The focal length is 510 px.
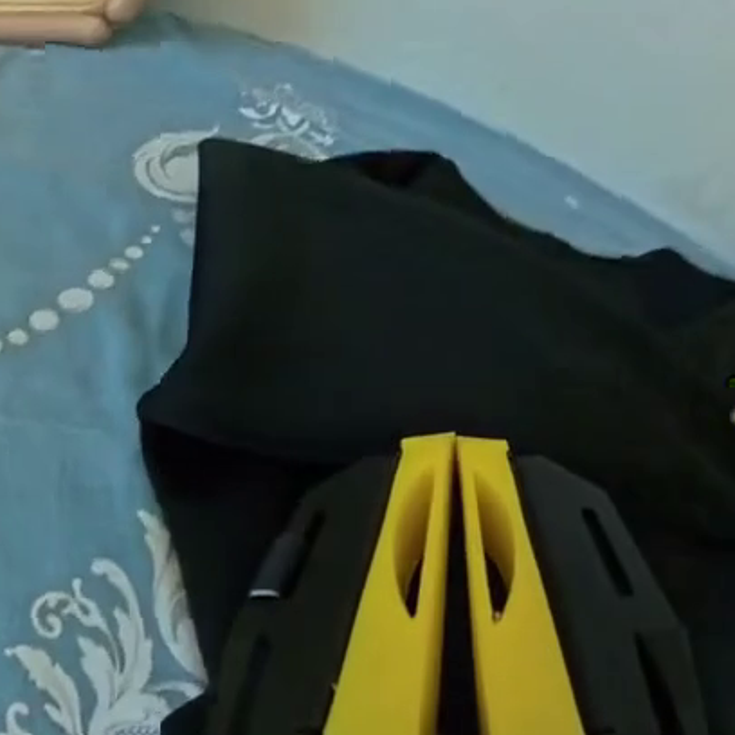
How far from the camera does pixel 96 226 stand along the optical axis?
309 millimetres

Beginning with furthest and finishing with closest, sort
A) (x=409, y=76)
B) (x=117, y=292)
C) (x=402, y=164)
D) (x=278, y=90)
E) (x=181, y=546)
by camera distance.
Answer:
1. (x=409, y=76)
2. (x=278, y=90)
3. (x=402, y=164)
4. (x=117, y=292)
5. (x=181, y=546)

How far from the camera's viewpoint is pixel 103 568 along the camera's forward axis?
0.626 ft

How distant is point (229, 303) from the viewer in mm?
249

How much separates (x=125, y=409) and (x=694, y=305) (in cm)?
48.1

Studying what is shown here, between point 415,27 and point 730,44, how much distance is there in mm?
510

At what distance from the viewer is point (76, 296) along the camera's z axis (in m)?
0.27

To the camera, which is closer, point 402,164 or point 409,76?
point 402,164

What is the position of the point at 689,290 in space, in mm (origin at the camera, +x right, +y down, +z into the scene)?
(314, -88, 437)

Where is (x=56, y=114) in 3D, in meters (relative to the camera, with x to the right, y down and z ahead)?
(-0.264, -0.218, 0.363)

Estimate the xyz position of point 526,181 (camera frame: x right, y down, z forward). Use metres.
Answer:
(0.202, -0.255, 0.636)

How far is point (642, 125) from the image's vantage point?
0.73 metres

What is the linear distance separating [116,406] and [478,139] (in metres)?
0.60

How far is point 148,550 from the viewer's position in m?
0.20

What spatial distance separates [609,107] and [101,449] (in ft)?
2.75

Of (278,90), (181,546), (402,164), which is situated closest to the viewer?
(181,546)

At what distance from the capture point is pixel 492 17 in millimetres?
604

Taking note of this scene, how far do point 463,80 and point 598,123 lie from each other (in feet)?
0.79

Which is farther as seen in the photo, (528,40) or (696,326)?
(528,40)

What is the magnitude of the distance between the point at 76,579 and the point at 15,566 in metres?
0.03

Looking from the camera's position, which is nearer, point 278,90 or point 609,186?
point 278,90

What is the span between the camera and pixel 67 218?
0.994ft

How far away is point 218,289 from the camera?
25.2 cm
